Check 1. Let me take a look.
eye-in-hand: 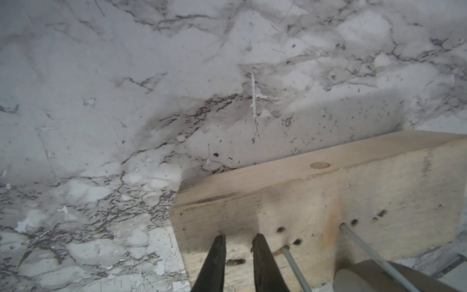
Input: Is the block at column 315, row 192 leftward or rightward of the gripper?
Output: right
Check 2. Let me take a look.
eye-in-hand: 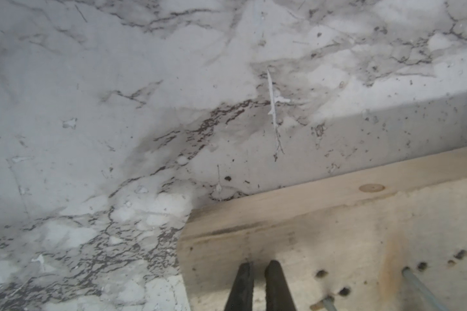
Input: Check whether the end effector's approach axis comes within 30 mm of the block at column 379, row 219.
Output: nope
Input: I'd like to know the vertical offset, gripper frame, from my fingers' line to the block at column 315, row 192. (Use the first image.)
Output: 25 mm up
